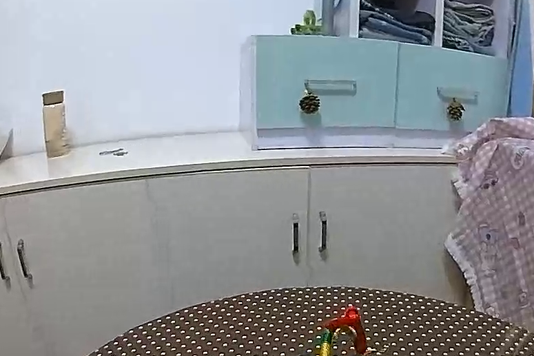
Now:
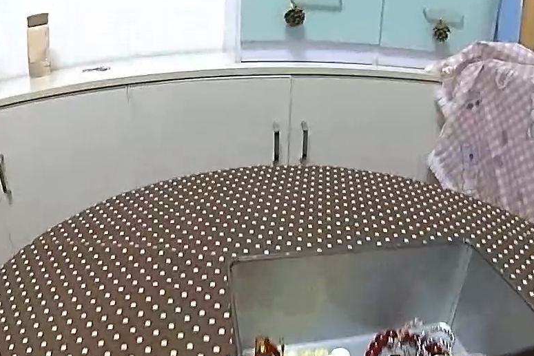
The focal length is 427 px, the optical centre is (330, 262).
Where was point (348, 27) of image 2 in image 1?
[363, 111]
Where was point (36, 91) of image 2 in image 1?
[55, 179]
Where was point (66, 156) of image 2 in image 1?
[86, 245]
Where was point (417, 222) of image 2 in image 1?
[438, 354]
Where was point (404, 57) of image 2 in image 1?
[420, 138]
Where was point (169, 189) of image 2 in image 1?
[195, 319]
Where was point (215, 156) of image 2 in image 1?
[235, 248]
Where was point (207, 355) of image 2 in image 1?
out of view
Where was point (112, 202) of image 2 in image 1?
[140, 333]
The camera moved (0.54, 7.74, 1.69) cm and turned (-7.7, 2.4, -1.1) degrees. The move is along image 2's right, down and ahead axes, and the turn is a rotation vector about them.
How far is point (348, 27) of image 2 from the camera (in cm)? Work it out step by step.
In image 1: (363, 111)
Lens distortion: too large to triangulate
Depth by eye ≈ 97.2 cm
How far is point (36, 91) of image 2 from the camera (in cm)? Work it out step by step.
In image 1: (55, 179)
Lens distortion: too large to triangulate
Depth by eye ≈ 72.3 cm
